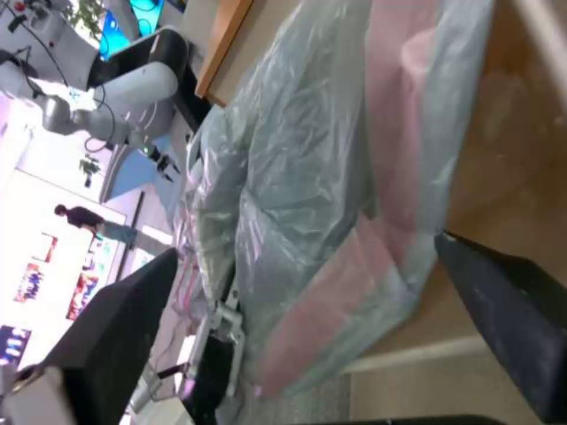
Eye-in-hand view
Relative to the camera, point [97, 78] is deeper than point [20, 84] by 0.6 feet.
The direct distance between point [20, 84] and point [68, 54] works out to 0.7 feet.
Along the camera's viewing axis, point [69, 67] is 4.4 feet out.
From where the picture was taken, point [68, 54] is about 4.4 feet away.
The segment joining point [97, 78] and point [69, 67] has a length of 0.4 feet.
